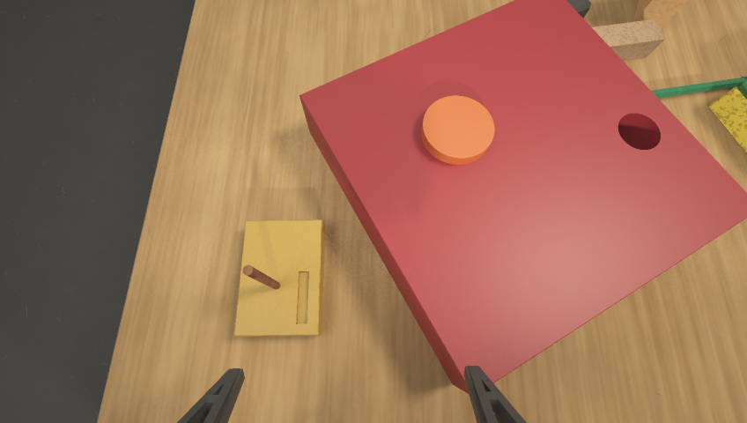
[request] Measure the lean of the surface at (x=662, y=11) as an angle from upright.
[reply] roughly 0 deg
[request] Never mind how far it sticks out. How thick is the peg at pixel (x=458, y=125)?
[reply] roughly 5 centimeters
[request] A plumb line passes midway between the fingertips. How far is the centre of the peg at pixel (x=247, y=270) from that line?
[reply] roughly 7 centimeters
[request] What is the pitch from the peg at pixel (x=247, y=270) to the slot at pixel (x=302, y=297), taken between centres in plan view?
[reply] roughly 2 centimeters
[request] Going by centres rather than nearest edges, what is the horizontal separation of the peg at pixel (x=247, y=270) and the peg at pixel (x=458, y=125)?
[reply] roughly 15 centimeters
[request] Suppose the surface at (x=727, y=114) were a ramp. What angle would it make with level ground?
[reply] roughly 90 deg
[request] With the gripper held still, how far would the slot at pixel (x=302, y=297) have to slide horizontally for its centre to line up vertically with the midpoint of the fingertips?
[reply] roughly 5 centimeters
